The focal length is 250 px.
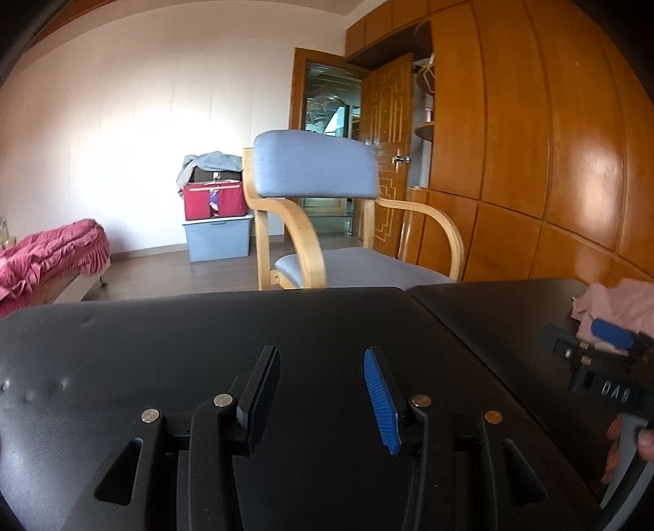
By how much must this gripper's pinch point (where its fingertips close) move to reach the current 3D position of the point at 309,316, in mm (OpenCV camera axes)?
(-18, 9, 181)

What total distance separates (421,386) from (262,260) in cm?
64.8

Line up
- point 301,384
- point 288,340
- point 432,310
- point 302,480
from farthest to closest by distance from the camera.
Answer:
point 432,310 > point 288,340 > point 301,384 > point 302,480

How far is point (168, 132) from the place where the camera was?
1.659 metres

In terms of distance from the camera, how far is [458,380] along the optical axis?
0.211m

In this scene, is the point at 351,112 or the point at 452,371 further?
the point at 351,112

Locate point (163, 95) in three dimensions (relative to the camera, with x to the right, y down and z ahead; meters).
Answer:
(-1.480, -1.725, 1.469)

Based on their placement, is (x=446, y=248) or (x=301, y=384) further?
(x=446, y=248)

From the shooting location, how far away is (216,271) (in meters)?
1.758

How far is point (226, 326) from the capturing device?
27.8cm

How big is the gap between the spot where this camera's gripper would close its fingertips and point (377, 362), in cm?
3.7

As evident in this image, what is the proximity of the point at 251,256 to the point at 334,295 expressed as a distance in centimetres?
185.7

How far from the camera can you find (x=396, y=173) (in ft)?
6.586

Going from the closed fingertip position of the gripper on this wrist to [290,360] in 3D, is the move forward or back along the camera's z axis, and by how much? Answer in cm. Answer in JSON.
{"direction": "forward", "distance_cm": 10.6}

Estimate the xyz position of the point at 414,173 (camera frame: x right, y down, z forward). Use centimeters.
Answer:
(78.3, -93.5, 192.4)

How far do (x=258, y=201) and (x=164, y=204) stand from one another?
1.909m

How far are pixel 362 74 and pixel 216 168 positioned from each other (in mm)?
1949

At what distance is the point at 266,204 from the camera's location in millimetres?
563

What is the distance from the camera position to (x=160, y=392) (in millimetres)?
173

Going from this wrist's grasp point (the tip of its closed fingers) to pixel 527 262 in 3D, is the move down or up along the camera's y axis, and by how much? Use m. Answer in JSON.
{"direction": "up", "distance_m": 0.117}

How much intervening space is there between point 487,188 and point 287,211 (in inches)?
41.64

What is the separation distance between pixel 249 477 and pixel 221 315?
0.693 ft

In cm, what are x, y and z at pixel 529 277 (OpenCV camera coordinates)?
(90.5, -2.0, 82.5)

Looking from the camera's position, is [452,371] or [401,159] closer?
[452,371]

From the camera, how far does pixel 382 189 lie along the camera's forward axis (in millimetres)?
2215

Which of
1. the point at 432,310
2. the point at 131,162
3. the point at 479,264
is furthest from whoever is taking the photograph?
the point at 131,162

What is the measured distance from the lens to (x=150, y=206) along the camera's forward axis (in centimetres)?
185.4
